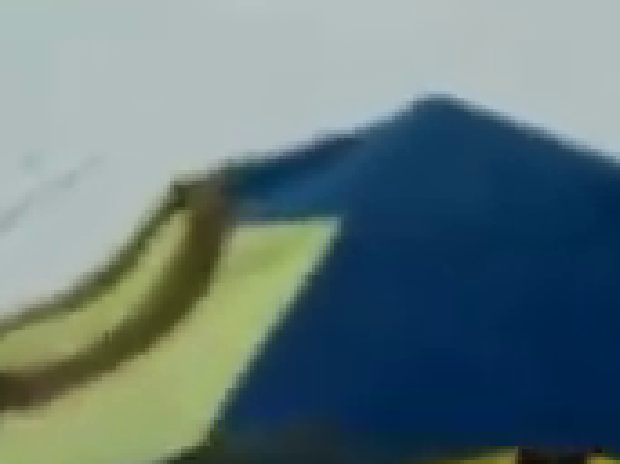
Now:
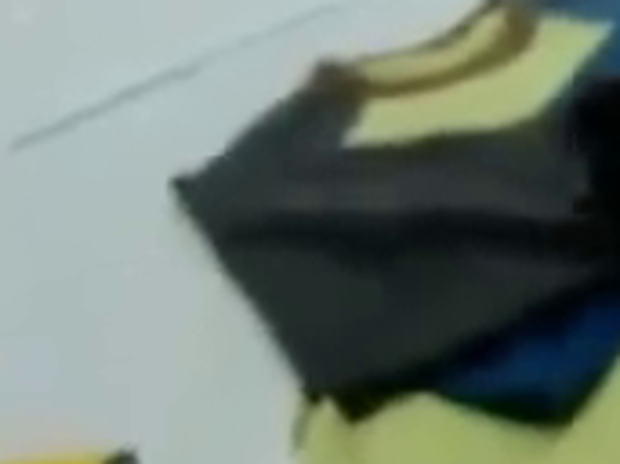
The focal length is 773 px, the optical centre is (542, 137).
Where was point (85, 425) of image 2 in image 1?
out of view
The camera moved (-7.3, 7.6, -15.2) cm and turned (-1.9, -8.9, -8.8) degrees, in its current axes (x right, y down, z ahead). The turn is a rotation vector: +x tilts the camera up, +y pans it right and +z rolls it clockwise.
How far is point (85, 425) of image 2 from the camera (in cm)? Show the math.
In image 1: out of view, so can't triangulate
Depth by eye ~ 21.8 cm
